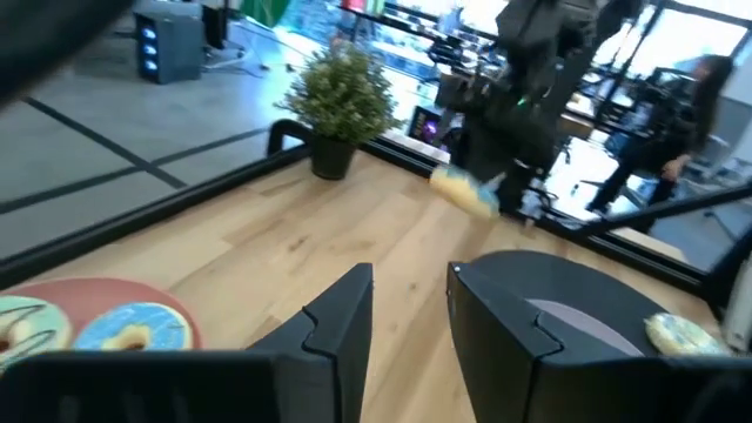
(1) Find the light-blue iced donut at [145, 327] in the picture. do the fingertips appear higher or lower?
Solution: higher
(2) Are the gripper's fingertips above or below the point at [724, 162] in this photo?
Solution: below
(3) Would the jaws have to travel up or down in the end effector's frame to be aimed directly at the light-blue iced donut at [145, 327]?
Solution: down
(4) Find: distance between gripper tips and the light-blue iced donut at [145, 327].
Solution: about 27.8 centimeters
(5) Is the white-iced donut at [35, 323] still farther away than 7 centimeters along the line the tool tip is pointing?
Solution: yes
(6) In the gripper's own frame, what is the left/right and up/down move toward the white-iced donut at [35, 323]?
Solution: 26.2 centimeters left, then 11.3 centimeters down
